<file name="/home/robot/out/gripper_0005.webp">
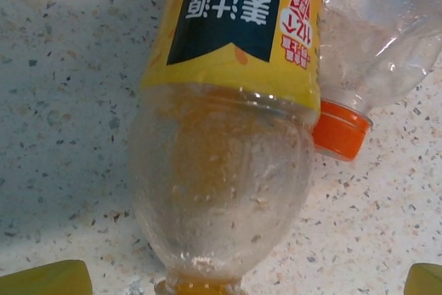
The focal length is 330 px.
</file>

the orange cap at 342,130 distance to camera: 5 inches.
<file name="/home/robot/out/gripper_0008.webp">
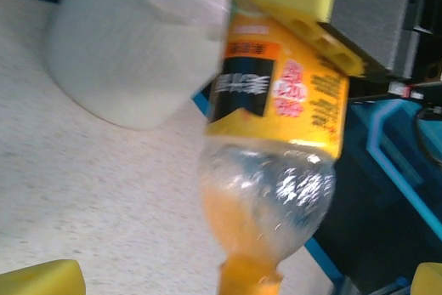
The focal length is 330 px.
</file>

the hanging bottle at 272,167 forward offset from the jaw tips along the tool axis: 2 inches.
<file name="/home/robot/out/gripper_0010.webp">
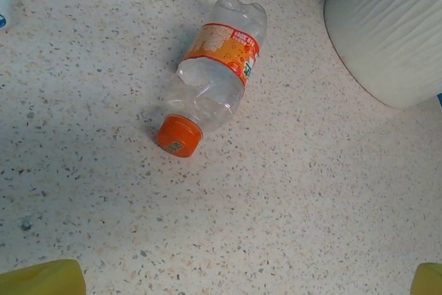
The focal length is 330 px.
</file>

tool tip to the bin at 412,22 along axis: 14 inches.
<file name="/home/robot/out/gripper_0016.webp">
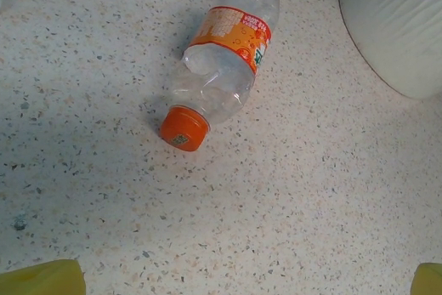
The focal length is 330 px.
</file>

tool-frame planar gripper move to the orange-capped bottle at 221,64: 1 inch left, then 1 inch up.
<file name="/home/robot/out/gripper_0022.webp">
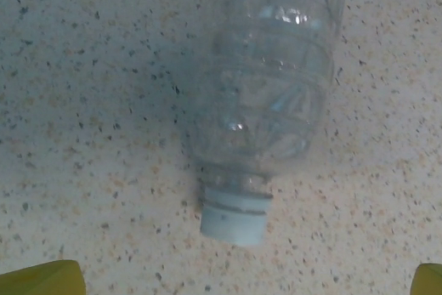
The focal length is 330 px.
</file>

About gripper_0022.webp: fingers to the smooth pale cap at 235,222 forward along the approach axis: 2 inches.
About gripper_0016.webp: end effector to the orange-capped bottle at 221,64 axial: 7 inches.
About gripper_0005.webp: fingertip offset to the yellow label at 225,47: 0 inches left, then 2 inches up, then 1 inch forward.
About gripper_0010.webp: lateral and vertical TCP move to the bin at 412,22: 8 inches right, then 2 inches up.
